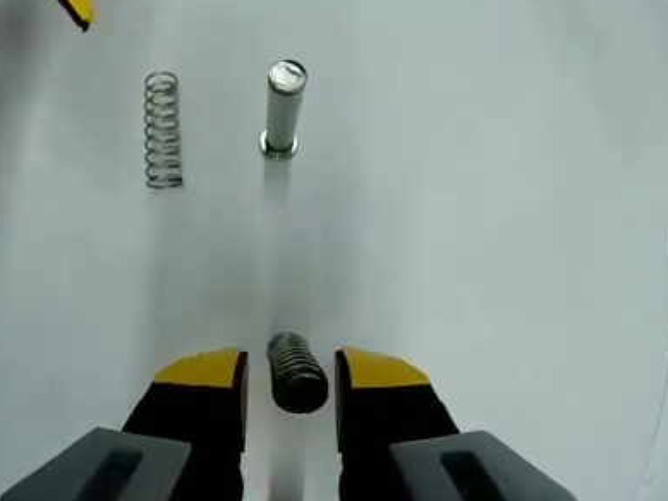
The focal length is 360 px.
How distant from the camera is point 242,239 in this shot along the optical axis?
0.483 feet

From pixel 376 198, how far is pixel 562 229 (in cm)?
11.9

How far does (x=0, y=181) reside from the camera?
0.122 m

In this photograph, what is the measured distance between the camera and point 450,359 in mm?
162

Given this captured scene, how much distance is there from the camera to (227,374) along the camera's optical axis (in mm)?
92

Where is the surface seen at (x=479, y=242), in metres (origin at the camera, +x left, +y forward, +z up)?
(-0.072, 0.171, 0.002)

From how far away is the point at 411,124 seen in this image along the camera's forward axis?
169 millimetres

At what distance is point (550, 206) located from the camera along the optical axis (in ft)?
0.603

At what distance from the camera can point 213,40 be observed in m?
0.152

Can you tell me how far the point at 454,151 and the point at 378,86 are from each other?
50 mm

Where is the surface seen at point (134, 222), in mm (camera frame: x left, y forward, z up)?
(84, 138, 10)

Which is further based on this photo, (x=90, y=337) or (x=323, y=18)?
(x=323, y=18)

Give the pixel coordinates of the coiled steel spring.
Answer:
(297, 374)

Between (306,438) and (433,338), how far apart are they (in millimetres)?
71

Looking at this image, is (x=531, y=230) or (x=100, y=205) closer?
(x=100, y=205)

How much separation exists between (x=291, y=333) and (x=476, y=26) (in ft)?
0.684

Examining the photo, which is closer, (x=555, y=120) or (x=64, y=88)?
(x=64, y=88)

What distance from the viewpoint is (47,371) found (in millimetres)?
122
